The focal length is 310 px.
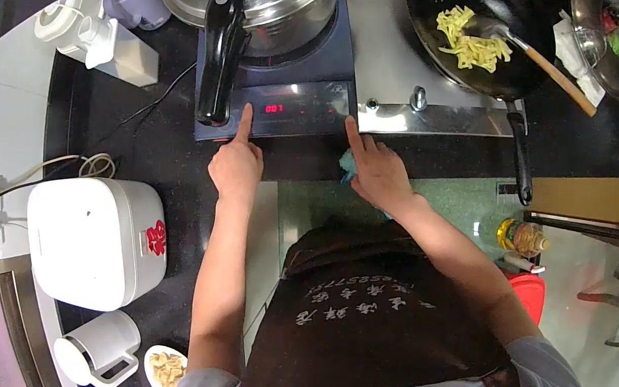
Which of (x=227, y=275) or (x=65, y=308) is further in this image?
(x=65, y=308)

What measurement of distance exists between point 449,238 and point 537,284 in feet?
3.700

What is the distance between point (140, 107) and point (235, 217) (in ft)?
1.680

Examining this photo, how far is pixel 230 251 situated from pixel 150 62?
1.820 ft

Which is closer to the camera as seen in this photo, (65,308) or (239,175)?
(239,175)

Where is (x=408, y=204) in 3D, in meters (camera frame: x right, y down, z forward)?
(0.145, 0.016, 0.441)

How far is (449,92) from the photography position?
65.0 centimetres

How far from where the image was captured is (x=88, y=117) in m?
0.726

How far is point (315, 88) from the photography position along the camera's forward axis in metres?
0.530

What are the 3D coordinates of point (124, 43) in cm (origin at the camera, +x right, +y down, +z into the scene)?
(-43.2, -35.7, 57.9)

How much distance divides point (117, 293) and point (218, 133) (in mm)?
366

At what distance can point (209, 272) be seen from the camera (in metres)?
0.418

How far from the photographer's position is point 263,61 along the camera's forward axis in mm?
541

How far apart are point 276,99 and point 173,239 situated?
0.429 meters

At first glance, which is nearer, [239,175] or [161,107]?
[239,175]

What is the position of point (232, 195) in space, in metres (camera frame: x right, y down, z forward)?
(-0.110, 0.003, 0.441)

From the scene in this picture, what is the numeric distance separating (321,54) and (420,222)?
0.338 m

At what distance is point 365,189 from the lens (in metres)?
0.477

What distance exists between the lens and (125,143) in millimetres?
720

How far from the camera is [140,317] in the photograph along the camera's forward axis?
710mm

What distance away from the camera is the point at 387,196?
17.79 inches
